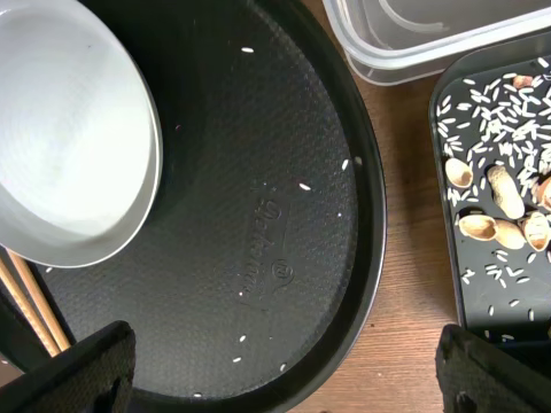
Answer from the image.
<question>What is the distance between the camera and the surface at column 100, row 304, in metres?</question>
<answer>0.302</answer>
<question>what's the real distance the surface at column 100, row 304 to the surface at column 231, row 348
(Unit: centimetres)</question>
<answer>11.3</answer>
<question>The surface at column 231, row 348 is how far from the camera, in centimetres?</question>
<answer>28.1</answer>
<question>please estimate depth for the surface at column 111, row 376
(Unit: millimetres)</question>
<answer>84</answer>
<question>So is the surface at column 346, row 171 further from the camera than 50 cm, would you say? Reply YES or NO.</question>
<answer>NO</answer>
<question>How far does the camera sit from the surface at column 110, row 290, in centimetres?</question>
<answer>29.6</answer>
